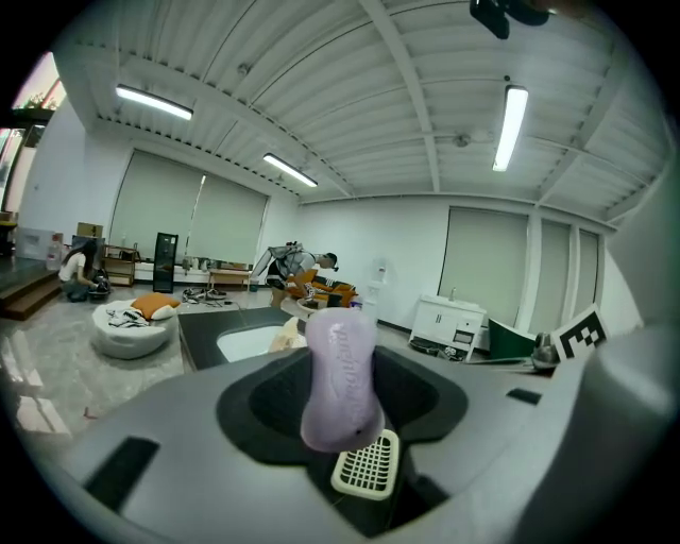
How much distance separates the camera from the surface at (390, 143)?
185 centimetres
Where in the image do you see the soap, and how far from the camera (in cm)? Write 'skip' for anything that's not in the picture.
(340, 373), 8 centimetres
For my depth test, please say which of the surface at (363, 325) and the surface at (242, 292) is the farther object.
the surface at (242, 292)
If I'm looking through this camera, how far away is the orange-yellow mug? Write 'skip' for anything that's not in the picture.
skip
